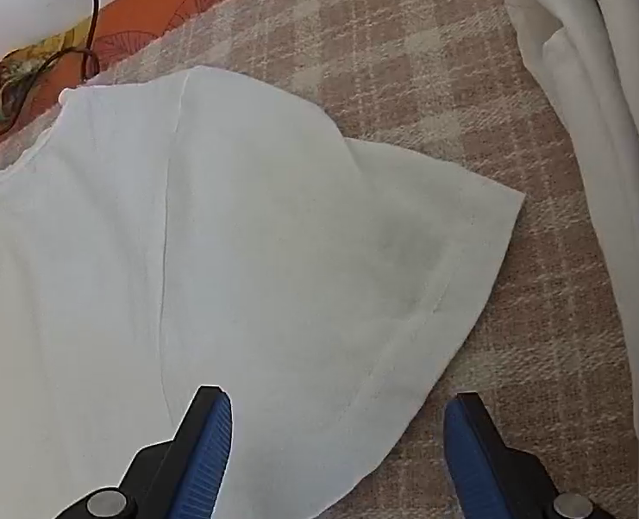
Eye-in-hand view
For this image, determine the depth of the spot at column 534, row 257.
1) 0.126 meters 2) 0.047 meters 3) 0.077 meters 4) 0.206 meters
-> 1) 0.126 meters
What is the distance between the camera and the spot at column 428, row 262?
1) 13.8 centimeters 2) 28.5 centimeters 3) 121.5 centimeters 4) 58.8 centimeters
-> 1) 13.8 centimeters
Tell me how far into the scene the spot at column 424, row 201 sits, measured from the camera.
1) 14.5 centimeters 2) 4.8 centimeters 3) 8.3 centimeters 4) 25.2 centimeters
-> 1) 14.5 centimeters
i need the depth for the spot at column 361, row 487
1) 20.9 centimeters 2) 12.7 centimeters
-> 2) 12.7 centimeters
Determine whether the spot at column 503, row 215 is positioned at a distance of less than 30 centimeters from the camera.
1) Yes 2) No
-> 1) Yes
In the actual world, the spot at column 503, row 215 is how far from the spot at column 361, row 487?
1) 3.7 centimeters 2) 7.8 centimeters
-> 2) 7.8 centimeters
